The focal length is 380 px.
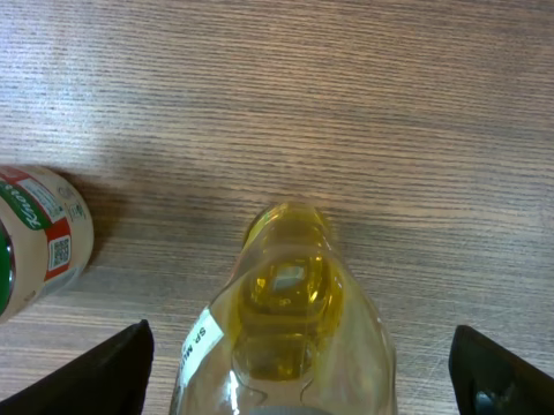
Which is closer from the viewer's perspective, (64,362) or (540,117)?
(540,117)

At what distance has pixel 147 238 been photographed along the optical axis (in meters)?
0.198

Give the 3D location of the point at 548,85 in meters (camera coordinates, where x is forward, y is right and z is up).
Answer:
(0.180, 0.138, 0.062)

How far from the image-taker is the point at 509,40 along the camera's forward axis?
0.585 feet

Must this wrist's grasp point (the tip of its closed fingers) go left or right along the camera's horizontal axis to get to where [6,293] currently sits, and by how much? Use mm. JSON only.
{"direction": "left", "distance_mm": 101}

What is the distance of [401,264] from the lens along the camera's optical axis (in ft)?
0.638

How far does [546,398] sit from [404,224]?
0.453ft

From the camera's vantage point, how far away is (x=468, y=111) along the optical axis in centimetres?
18.3

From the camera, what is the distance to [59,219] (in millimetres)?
166

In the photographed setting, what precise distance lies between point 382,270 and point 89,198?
0.156 m

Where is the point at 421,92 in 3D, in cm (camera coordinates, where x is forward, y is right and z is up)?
(18.3, 7.3, 5.8)

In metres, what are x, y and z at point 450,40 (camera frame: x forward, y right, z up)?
(0.180, 0.086, 0.083)

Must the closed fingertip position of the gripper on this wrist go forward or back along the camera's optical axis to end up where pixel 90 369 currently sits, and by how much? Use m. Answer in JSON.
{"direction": "back", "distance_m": 0.023}

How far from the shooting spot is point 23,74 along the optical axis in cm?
19.0

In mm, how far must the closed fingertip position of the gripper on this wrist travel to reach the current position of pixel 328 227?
103

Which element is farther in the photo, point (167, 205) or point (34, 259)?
point (167, 205)

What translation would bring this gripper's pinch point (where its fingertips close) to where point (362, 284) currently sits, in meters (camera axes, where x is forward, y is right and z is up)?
(0.102, 0.040, -0.006)

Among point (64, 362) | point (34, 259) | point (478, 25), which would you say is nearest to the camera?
point (34, 259)

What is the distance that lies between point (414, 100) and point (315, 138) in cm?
5.4

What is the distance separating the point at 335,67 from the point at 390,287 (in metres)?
0.117

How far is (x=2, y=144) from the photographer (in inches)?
7.67

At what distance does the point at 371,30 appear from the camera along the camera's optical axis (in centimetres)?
18.1

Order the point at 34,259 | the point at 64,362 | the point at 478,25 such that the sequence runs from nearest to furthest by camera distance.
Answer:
the point at 34,259, the point at 478,25, the point at 64,362

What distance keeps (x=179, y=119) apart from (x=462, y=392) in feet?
0.540

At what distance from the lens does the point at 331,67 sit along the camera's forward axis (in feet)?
0.603

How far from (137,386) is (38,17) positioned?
0.185 metres
